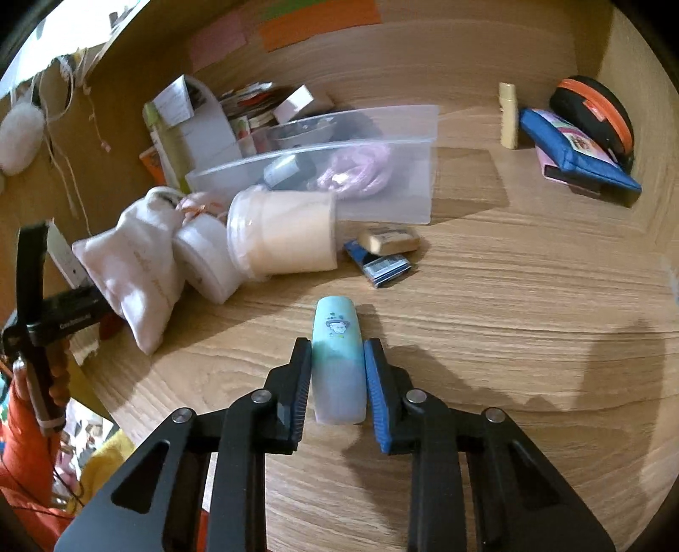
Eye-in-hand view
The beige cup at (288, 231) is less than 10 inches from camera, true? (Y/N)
Y
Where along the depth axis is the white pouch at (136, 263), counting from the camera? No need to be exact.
5 inches
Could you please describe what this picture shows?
A black two-fingered gripper is around a small teal and white container on a wooden surface, with assorted items such as a clear bin, a pouch and a cup behind it.
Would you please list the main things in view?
In view are a black gripper, a teal and white container, a clear plastic bin, a white drawstring pouch, a beige cup, a blue pouch, a round black and orange case, and some small items on a wooden surface.
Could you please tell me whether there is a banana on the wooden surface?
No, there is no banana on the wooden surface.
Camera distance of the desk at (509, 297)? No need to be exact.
5 inches
